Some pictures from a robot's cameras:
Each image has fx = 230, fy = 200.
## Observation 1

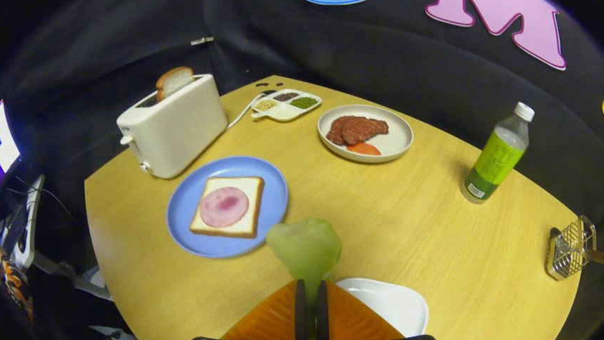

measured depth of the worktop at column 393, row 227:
0.306 m.
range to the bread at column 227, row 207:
0.320 m.
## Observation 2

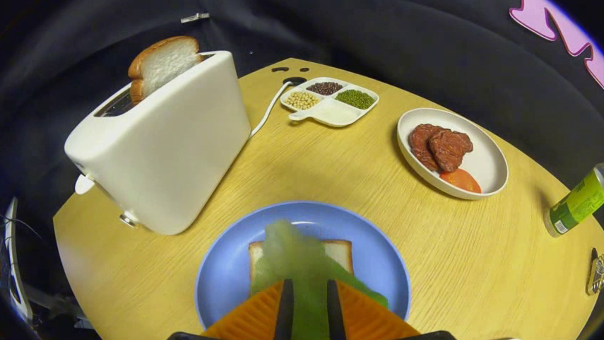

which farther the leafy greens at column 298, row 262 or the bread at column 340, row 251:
The bread.
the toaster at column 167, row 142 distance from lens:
0.182 m.
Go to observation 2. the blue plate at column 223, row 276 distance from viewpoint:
0.192 m.
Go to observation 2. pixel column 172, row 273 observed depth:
0.203 m.
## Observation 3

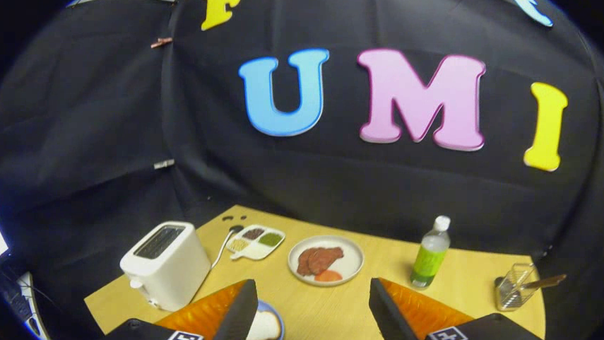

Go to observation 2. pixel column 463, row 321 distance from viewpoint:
0.145 m.
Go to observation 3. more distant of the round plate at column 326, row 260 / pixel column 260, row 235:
Pixel column 260, row 235.
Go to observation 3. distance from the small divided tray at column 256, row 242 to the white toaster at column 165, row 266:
0.323 m.
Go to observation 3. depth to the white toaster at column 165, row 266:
0.364 m.
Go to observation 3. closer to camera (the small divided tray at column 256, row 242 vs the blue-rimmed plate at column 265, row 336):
The blue-rimmed plate.
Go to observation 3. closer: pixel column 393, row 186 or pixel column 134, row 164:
Pixel column 393, row 186.
